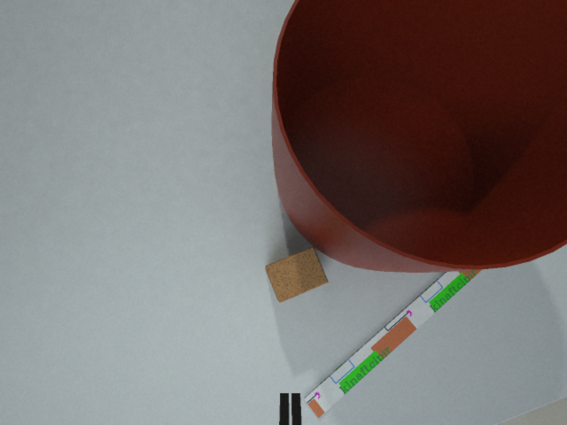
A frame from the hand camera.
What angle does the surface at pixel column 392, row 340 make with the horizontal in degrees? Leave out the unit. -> 0
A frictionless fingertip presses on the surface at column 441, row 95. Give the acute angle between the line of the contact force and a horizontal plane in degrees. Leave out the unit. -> 4
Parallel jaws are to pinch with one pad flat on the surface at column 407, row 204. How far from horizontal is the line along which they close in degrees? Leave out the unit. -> 90
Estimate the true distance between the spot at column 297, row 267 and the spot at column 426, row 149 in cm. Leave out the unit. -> 17
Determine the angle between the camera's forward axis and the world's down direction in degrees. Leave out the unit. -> 11
